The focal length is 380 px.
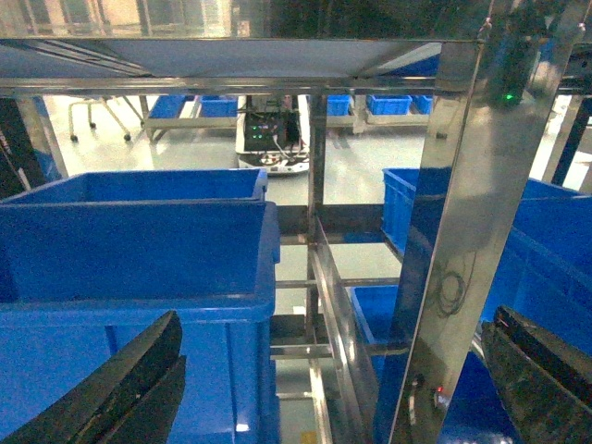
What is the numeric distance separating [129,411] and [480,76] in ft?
0.497

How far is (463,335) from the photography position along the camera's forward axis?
0.704ft

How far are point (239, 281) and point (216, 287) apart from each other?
0.039 meters

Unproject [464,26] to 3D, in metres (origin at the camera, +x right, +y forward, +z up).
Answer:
(0.057, 0.132, 0.073)

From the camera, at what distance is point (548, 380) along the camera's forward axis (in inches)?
3.14

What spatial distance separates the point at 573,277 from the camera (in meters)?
0.383

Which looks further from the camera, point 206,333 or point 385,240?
point 385,240

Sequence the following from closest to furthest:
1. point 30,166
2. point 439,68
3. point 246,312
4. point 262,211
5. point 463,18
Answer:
point 463,18 < point 439,68 < point 246,312 < point 262,211 < point 30,166

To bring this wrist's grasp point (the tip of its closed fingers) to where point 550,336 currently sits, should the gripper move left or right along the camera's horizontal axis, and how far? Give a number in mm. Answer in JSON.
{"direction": "right", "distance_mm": 48}

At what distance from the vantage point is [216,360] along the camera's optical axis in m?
0.332

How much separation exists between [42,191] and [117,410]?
0.848m

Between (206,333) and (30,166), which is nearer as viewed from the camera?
(206,333)

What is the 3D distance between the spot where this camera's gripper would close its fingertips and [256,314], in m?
0.218

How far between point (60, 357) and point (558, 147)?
1.149m

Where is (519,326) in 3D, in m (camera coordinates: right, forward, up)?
(0.051, 0.088, -0.023)

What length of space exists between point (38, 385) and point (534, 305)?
523 millimetres

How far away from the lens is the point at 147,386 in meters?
0.080

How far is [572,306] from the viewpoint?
1.264 feet

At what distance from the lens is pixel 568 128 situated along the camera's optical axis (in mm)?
967

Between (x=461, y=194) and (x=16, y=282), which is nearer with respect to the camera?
(x=461, y=194)

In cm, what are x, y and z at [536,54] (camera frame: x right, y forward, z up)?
(8.3, 13.4, 6.4)

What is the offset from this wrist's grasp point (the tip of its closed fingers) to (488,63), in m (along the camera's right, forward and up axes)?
(0.059, 0.036, 0.084)

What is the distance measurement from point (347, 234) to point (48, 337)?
2.678 feet

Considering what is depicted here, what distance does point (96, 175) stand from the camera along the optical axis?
3.020ft

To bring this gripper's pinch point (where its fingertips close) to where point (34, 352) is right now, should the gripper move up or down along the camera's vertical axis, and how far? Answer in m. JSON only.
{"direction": "down", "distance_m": 0.080}

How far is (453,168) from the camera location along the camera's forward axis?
162 mm

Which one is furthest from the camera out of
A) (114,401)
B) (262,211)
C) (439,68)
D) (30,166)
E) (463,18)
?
(30,166)
